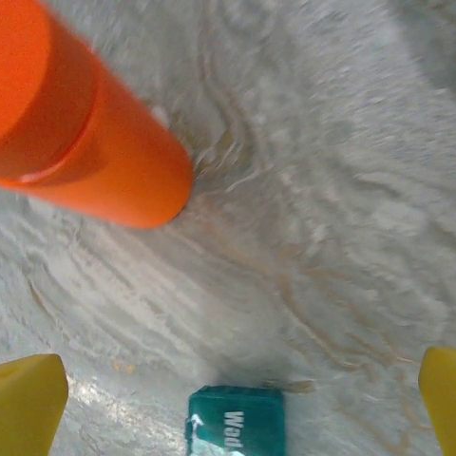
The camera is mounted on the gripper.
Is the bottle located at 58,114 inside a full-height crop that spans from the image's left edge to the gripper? yes
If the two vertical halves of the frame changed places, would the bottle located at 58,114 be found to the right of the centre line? yes
